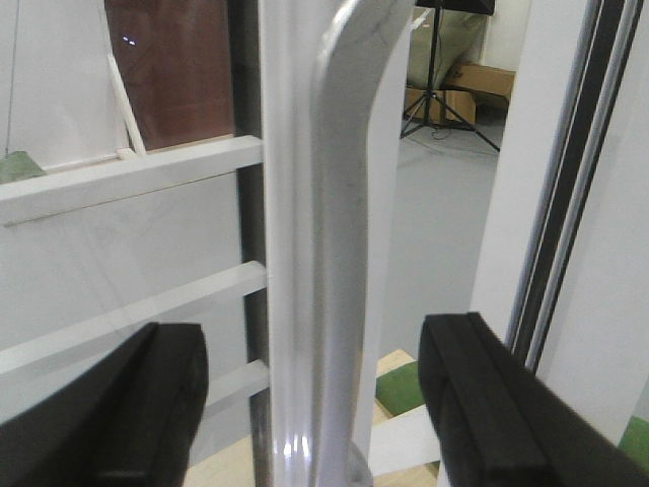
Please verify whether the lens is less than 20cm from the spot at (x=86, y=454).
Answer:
Yep
